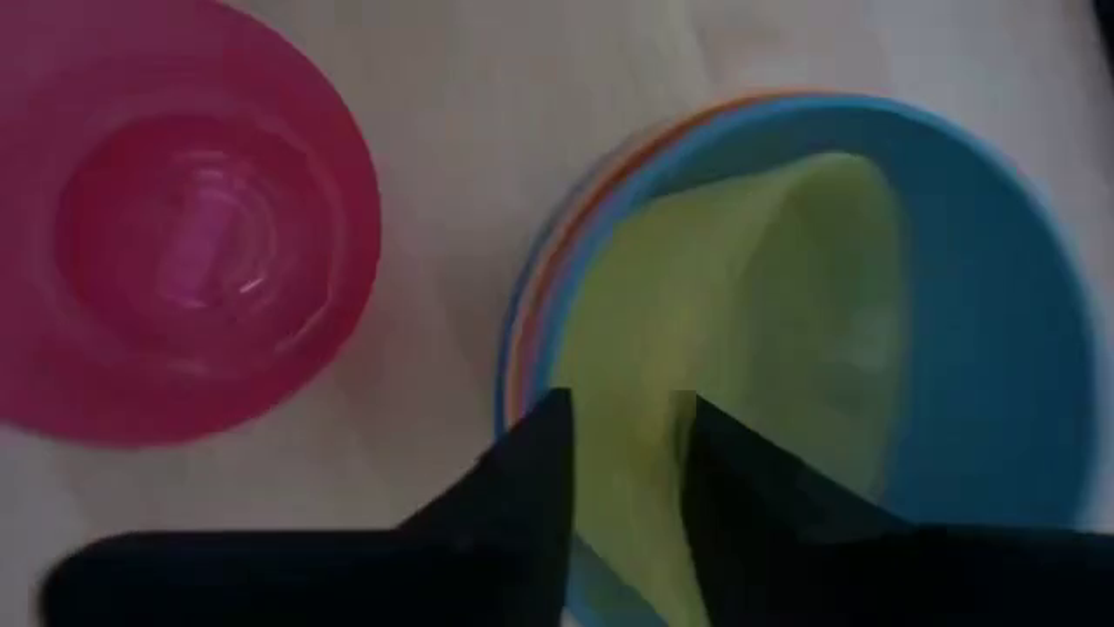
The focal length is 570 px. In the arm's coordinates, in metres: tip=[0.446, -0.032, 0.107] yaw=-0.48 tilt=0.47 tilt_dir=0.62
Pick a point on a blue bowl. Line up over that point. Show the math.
Blue bowl: pixel (999, 375)
Where the gripper would land: (526, 381)
Error right in the picture ≈ 0.129 m
Error up in the picture ≈ 0.004 m
Picture right, in the arm's axes = (cos(yaw), sin(yaw)) = (cos(-0.48), sin(-0.48)) = (0.887, -0.462)
Picture up, in the arm's axes = (-sin(yaw), cos(yaw)) = (0.462, 0.887)
Move = error right * picture right + error up * picture up = 0.129 * (0.887, -0.462) + 0.004 * (0.462, 0.887) = (0.116, -0.056) m
Goal = tip + move = (0.446, -0.032) + (0.116, -0.056) = (0.562, -0.088) m
Length of the move = sqrt(0.116^2 + (-0.056)^2) = 0.129 m
Lined up already (within 0.02 m)? 0.129 >= 0.02, so no
